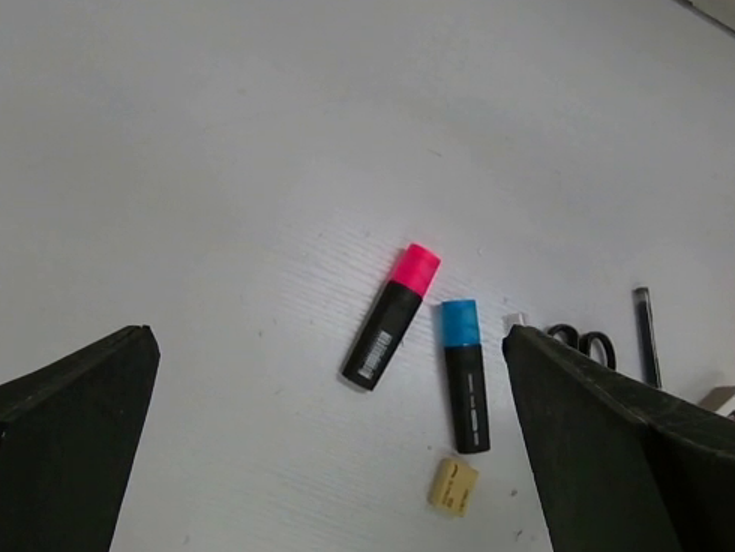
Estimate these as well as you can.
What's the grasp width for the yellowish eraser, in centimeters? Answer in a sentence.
The estimated width of the yellowish eraser is 2.4 centimeters.

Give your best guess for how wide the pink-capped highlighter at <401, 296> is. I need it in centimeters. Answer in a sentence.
The width across the pink-capped highlighter at <401, 296> works out to 2.6 centimeters.

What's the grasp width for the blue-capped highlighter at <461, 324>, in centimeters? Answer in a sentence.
The physical width of the blue-capped highlighter at <461, 324> comes out to 2.5 centimeters.

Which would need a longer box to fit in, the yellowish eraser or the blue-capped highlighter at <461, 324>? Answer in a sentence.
Of the two objects, the yellowish eraser and the blue-capped highlighter at <461, 324>, the larger is the blue-capped highlighter.

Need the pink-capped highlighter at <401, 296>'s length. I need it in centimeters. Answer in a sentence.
The length of the pink-capped highlighter at <401, 296> is about 10.4 centimeters.

